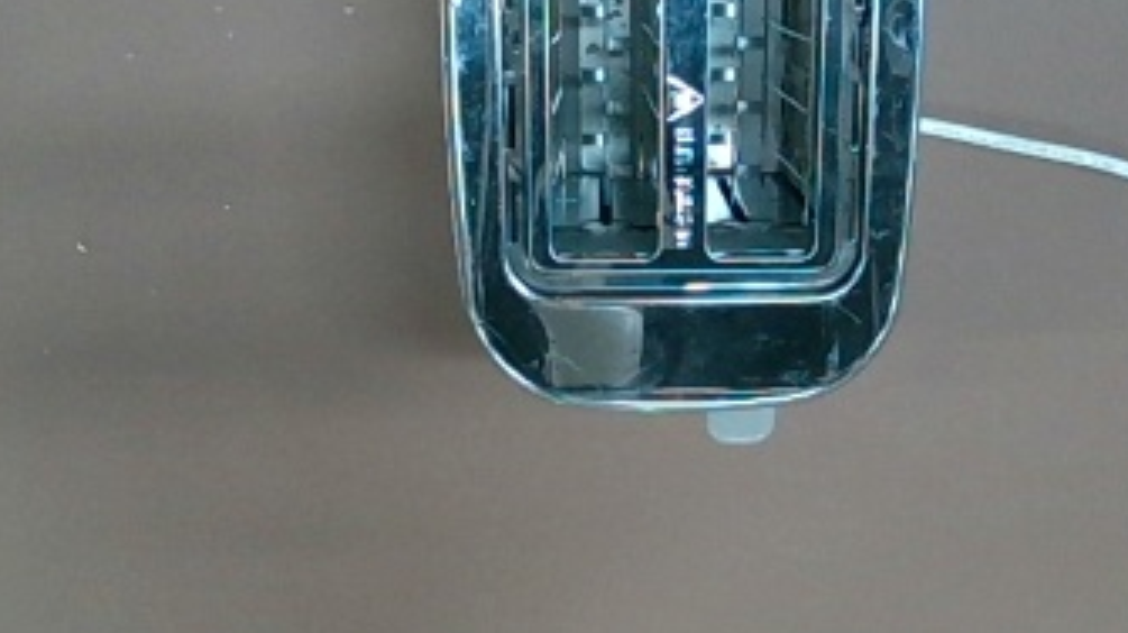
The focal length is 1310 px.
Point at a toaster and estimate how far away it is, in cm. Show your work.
Location: (681, 11)
Endpoints: (442, 23), (920, 23)
Size in the image = 920 - 442 = 478 px
Actual size: about 15.2 cm
Distance from the camera = focal length * actual size / size in the image = 1310 * 15.2 / 478 = 41.7 cm
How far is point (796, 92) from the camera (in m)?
0.461
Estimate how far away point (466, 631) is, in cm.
65.8
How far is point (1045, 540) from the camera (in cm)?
64.6
